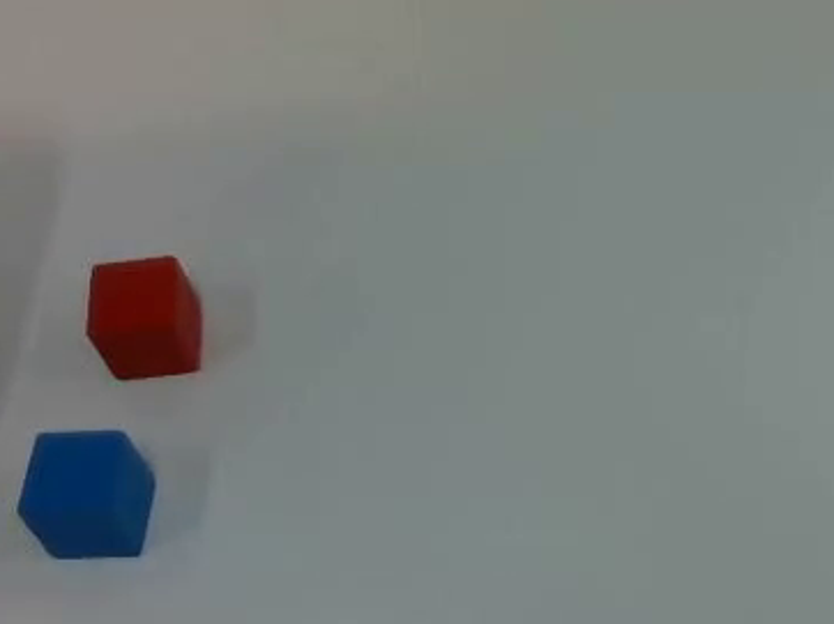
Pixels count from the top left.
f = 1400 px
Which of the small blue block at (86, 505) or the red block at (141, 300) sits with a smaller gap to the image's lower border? the small blue block
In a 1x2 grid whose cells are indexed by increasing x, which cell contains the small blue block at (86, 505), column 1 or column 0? column 0
